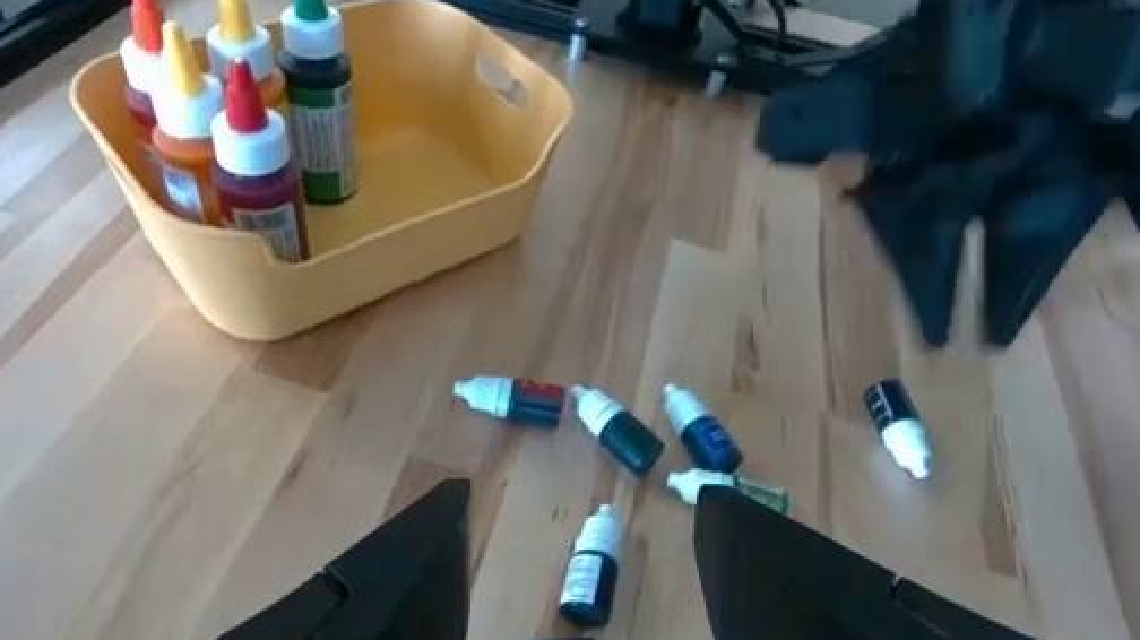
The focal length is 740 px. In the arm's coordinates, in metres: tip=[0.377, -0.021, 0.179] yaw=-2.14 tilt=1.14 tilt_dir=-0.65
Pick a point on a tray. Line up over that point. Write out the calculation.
Tray: at (412, 184)
Spot straight below the gripper: below the picture
Offset right in the picture ≈ -0.058 m
Offset up in the picture ≈ 0.326 m
Picture right, in the arm's axes = (cos(yaw), sin(yaw)) = (cos(-2.14), sin(-2.14)) = (-0.539, -0.842)
Picture up, in the arm's axes = (-sin(yaw), cos(yaw)) = (0.842, -0.539)
Move = offset right × picture right + offset up × picture up = -0.058 × (-0.539, -0.842) + 0.326 × (0.842, -0.539) = (0.306, -0.127) m
New position = tip + move = (0.377, -0.021) + (0.306, -0.127) = (0.683, -0.148) m
Distance to move = √(0.306² + (-0.127)²) = 0.331 m
Lined up already (within 0.02 m)? 0.331 ≥ 0.02, so no
